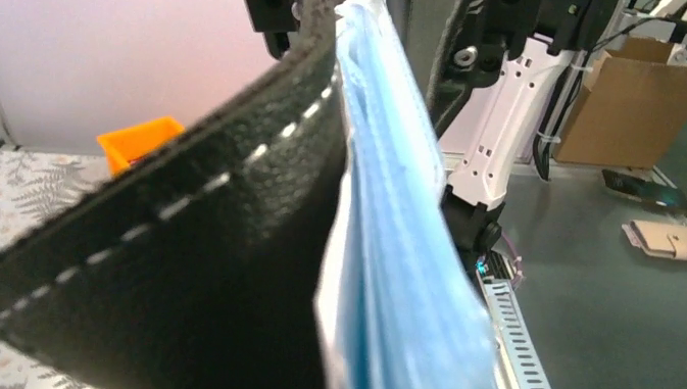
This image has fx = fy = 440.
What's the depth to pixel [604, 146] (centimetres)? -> 88 cm
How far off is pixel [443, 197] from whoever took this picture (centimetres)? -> 54 cm
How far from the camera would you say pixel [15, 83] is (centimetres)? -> 77 cm
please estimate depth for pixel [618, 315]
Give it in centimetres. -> 61 cm
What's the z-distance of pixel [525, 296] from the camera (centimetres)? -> 62 cm
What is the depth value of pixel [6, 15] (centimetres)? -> 70 cm
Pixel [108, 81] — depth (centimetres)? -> 77 cm
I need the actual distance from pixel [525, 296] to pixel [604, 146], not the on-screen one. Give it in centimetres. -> 45 cm
